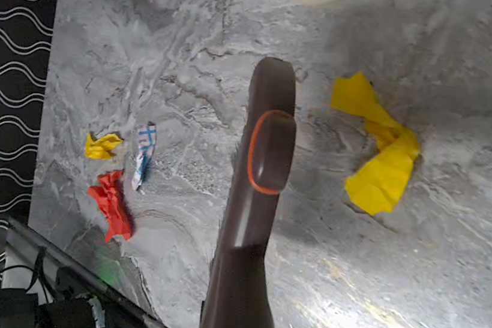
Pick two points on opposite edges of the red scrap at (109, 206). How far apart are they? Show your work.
Real span ≈ 7.5 cm
Edges: (104, 174), (115, 237)
Span in pixels = √((115 - 104)² + (237 - 174)²) = 64 px
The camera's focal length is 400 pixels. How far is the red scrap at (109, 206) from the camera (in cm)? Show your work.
Depth = focal length · real span / span in pixels = 400 · 7.5 / 64 = 46.9 cm
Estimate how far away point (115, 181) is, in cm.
47.8
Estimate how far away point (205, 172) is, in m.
0.389
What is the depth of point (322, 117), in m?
0.309
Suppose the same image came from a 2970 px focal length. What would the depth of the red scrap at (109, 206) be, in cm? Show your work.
Depth = focal length · real span / span in pixels = 2970 · 7.5 / 64 = 348.0 cm
